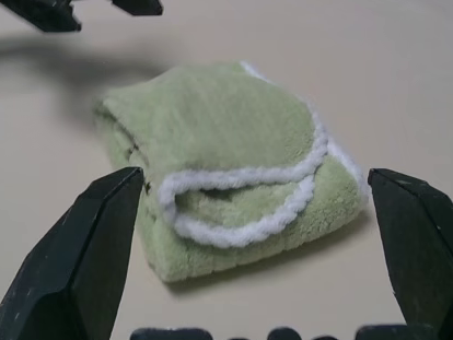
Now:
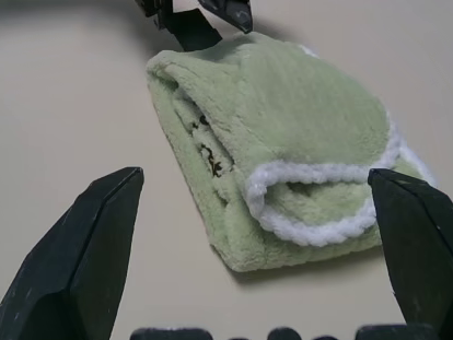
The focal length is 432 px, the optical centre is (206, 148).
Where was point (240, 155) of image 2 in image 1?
[154, 171]
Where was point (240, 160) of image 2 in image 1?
[154, 175]
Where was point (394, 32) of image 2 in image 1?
[321, 32]
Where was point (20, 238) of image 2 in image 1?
out of view
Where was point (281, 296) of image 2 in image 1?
[216, 300]
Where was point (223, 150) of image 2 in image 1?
[147, 172]
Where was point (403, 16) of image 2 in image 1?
[329, 16]
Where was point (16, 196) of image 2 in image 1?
out of view
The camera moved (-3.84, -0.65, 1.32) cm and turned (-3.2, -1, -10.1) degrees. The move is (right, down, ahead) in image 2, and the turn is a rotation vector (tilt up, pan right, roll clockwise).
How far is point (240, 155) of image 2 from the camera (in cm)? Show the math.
Match in image 1: (154, 171)
Lens distortion: small
With the camera's turn undone = (154, 171) rotated by (3.2, 1, 10.1) degrees = (161, 138)
Shift in x = 161 - 240 = -79 px
Pixels from centre = 161 - 206 = -45 px
Depth = (focal length * move right - pixels from centre * move ahead) / shift = (432 * (-3.84) - (-45) * 1.32) / (-79) = (-1658.88 - (-59.4)) / (-79) = -1599.48 / (-79) = 20.2 cm
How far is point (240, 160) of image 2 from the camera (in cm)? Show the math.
Match in image 1: (154, 175)
Lens distortion: small
With the camera's turn undone = (154, 175) rotated by (3.2, 1, 10.1) degrees = (160, 142)
Shift in x = 160 - 240 = -80 px
Pixels from centre = 160 - 206 = -46 px
Depth = (focal length * move right - pixels from centre * move ahead) / shift = (432 * (-3.84) - (-46) * 1.32) / (-80) = (-1658.88 - (-60.72)) / (-80) = -1598.16 / (-80) = 20.0 cm
